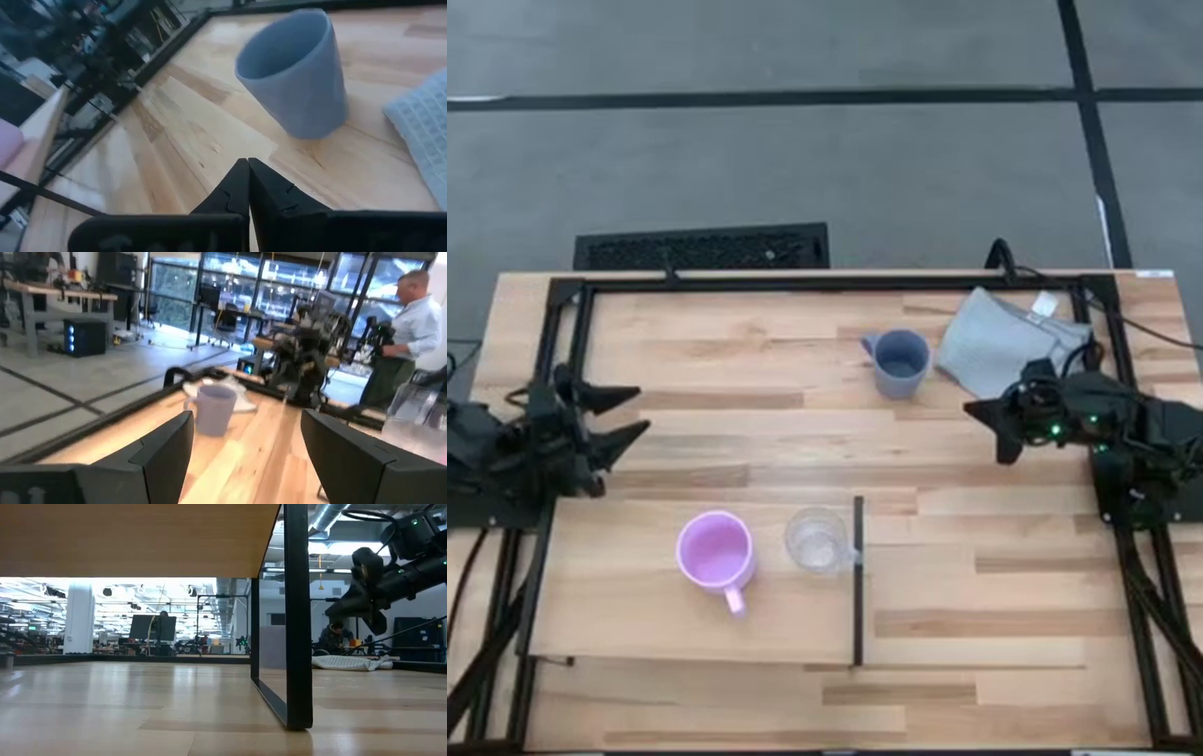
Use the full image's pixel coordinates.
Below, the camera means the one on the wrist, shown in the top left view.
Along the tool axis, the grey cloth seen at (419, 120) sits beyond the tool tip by 6.1 cm.
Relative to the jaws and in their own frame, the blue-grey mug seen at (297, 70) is 4.3 cm to the right, 3.6 cm up and 7.5 cm forward.
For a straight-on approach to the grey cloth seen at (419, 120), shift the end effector 13.3 cm to the right and 0.2 cm up.
